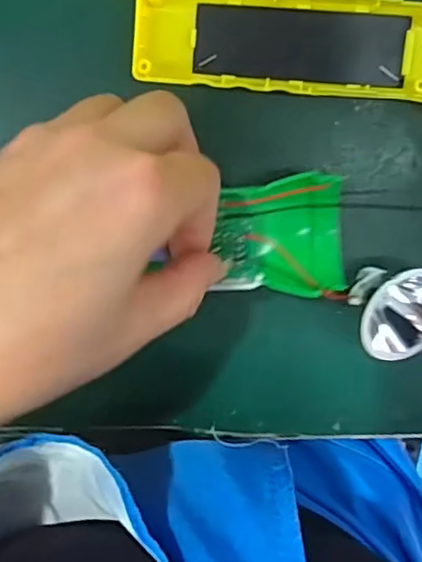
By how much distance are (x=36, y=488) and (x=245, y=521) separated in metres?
0.104

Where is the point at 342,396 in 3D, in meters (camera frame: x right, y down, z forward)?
(0.062, 0.054, 0.283)

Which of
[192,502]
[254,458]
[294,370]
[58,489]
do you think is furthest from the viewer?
[294,370]

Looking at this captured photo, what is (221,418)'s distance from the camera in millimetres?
294

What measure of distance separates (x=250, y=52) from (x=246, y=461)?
10.53 inches

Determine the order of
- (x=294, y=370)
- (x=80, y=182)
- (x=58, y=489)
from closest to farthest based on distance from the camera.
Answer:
(x=80, y=182)
(x=58, y=489)
(x=294, y=370)

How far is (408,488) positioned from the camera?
0.362 m

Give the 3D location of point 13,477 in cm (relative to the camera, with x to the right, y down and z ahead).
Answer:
(-8.2, 8.1, 25.1)

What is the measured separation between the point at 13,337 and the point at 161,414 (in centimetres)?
15.6

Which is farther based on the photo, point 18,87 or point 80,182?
point 18,87

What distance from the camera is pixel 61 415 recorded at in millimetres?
299

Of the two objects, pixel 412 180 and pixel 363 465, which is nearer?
pixel 412 180

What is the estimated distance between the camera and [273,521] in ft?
0.638

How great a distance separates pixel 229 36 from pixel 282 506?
0.292 meters

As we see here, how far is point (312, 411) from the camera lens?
0.289m

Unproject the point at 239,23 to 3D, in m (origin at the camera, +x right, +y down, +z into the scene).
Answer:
(0.019, -0.169, 0.367)

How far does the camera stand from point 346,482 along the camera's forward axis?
0.347 meters

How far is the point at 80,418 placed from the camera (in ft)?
0.978

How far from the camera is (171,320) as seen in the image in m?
0.203

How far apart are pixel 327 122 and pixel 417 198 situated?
55mm

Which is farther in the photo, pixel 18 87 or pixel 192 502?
pixel 18 87

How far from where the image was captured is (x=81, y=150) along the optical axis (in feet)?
0.540

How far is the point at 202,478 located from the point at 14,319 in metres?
0.104
